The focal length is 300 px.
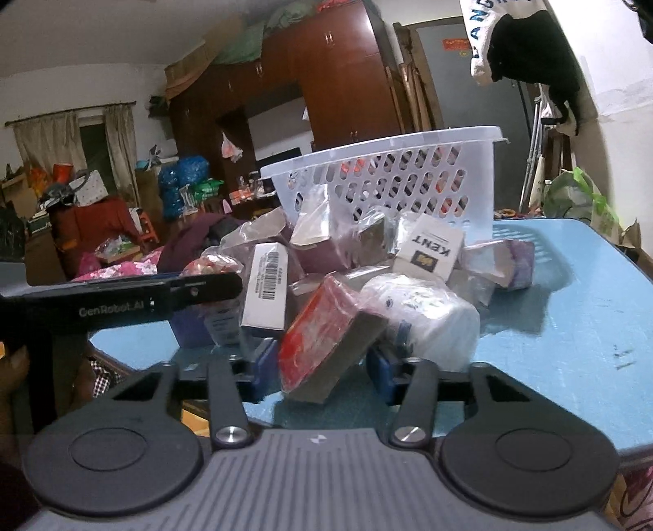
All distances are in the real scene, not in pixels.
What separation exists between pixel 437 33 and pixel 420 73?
45.8 cm

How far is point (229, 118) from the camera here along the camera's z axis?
3098 millimetres

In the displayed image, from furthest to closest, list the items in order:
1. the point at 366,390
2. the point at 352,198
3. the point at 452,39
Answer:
the point at 452,39, the point at 352,198, the point at 366,390

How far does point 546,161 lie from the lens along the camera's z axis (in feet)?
4.30

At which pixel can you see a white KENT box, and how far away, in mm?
(430, 251), 187 mm

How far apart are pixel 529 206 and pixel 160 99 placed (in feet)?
14.37

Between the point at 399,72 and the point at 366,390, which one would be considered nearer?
the point at 366,390

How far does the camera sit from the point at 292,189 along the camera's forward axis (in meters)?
0.35

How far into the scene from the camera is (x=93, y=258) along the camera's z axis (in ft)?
7.58

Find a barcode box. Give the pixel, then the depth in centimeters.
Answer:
(267,294), 18.7 centimeters

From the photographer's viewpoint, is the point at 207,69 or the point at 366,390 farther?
the point at 207,69

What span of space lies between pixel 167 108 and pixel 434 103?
335.0 cm

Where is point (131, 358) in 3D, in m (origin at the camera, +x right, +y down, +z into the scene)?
(-0.183, 0.082, 0.241)

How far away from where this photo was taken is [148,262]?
168.3cm

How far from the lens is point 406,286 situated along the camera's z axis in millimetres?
159

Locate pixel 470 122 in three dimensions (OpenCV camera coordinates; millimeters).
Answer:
(1271, -1297, 2180)

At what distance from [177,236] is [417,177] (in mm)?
1306

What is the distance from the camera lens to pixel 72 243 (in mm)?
2233

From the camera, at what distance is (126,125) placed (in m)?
3.07
